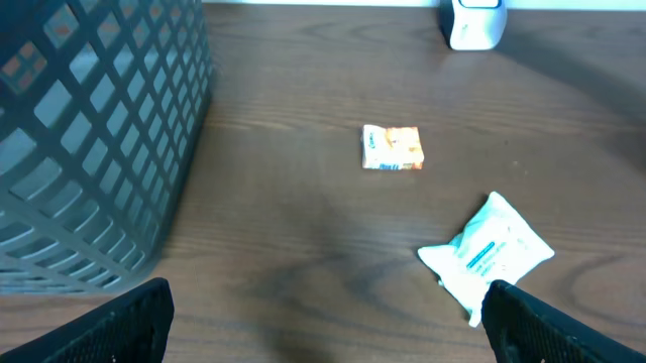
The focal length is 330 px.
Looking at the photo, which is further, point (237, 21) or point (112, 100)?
point (237, 21)

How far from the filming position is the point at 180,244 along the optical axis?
0.351 metres

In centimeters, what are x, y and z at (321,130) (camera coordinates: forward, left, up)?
(45.0, 0.6, 7.0)

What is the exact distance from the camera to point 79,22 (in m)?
0.187

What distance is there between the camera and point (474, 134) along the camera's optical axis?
0.453 m

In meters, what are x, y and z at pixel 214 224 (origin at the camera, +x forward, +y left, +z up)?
(0.365, 0.124, -0.047)

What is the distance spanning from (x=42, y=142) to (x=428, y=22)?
630 mm

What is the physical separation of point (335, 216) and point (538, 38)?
0.530 meters

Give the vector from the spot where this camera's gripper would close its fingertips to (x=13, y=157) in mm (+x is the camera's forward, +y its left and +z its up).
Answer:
(59, 148, 45)

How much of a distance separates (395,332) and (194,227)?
0.237 metres

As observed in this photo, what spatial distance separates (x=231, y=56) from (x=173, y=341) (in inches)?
16.95

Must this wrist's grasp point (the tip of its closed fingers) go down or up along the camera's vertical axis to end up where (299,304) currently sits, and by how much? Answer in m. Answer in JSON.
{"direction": "down", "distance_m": 0.086}

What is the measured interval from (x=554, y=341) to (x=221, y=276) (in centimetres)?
31.4

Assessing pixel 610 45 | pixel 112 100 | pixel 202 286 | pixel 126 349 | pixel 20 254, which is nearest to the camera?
pixel 126 349

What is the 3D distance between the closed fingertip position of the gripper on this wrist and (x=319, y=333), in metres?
0.236

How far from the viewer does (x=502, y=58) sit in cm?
55.6

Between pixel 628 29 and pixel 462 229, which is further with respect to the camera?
pixel 628 29

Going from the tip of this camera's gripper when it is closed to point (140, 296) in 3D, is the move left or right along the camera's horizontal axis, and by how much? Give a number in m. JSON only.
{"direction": "left", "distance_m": 0.047}

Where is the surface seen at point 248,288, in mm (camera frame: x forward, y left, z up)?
(327, 77, -107)

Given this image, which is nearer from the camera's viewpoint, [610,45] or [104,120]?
[104,120]

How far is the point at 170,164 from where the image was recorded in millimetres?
333

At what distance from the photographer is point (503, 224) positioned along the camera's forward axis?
33.3cm

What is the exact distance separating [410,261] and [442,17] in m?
0.486

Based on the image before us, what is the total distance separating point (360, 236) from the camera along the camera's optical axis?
362 mm

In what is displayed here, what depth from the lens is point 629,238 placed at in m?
0.367

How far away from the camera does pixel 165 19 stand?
11.56 inches

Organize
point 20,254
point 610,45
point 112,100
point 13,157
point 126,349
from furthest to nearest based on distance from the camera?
point 610,45 > point 112,100 > point 20,254 > point 13,157 > point 126,349
